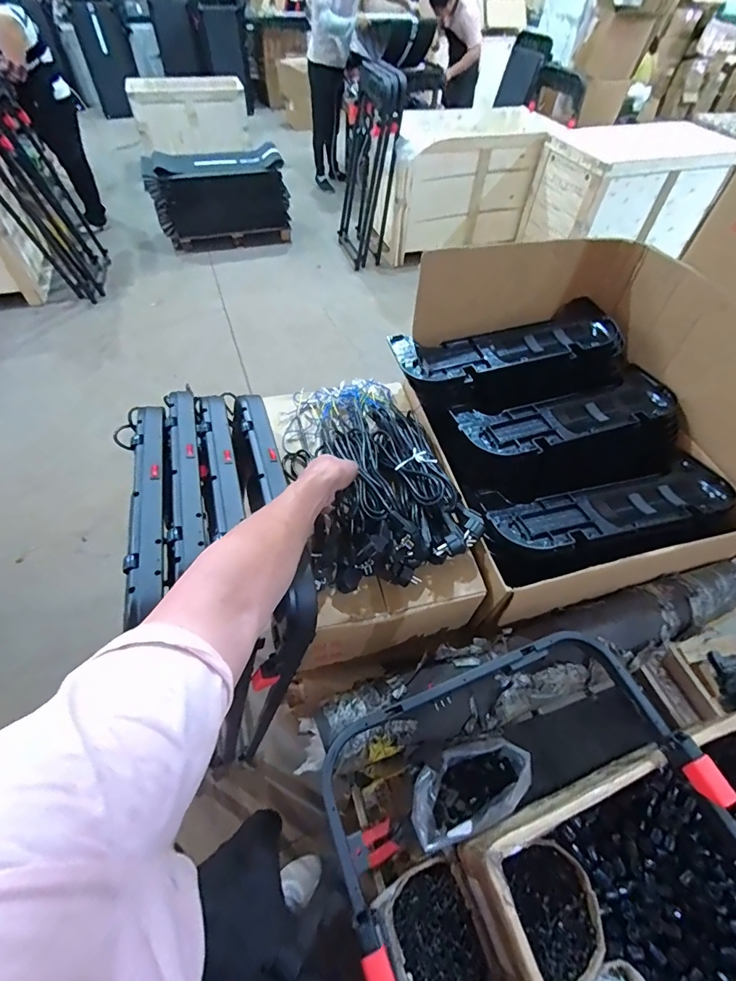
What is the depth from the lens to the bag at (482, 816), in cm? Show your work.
Edges: (410, 815), (531, 763)
Actual size across the line of sight ≈ 21.9 cm
Apparent size = √((531 − 410)² + (815 − 763)²) = 132 px
Focal length ≈ 430 px
Depth = focal length × actual size ÷ apparent size = 430 × 21.9 ÷ 132 = 71.3 cm
